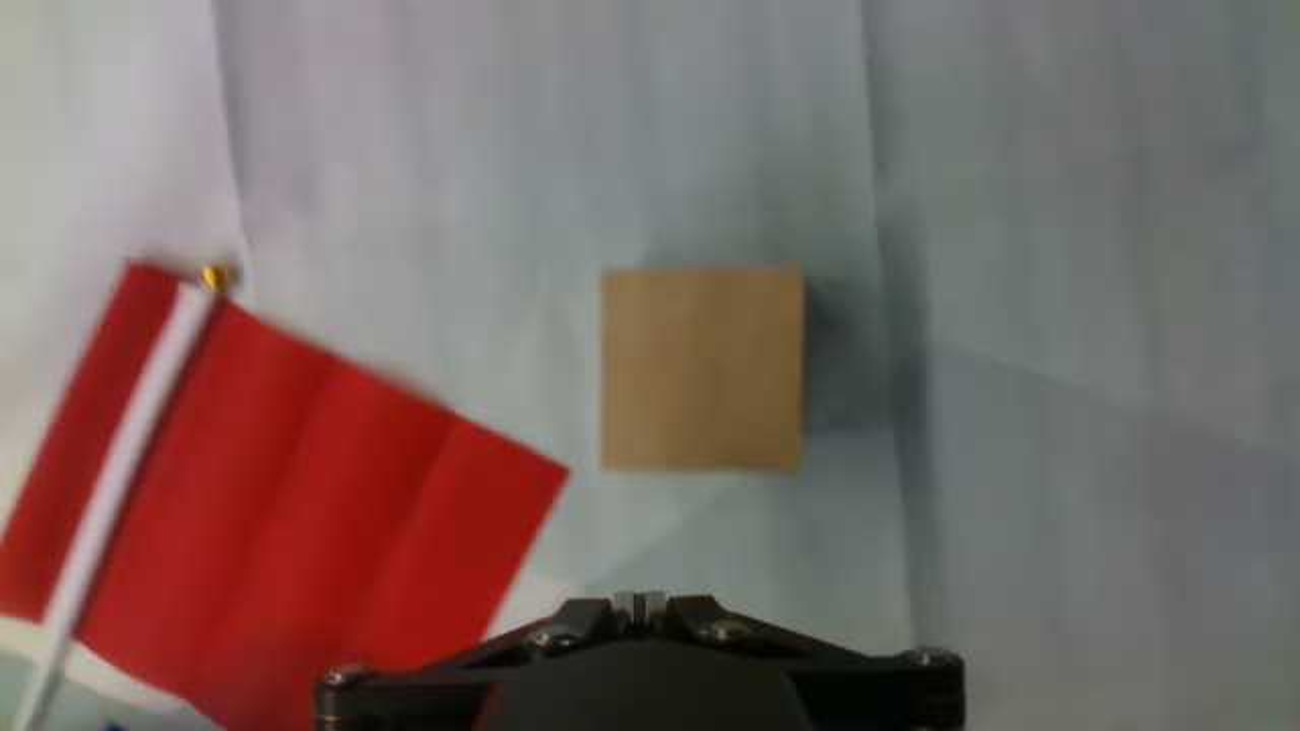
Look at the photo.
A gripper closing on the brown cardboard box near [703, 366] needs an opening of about 5.5 centimeters.
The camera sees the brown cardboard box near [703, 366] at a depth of 25.6 centimeters.
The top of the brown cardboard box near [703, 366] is 6.0 centimeters above the table.
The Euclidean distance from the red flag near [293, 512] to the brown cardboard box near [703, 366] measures 16.5 centimeters.
